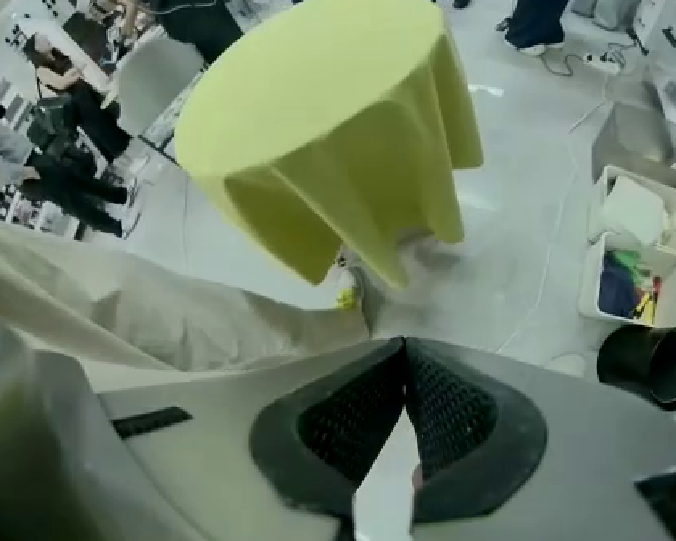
Input: Point 528,36 is how far from the camera? Tell me briefly.
Output: About 62.5 cm.
Input: Are the camera and point 494,255 more than 33 cm apart?
Output: yes
Input: Of point 522,123 and point 459,10, which is a longer way from the camera? Tell me briefly.
Output: Probably point 459,10.
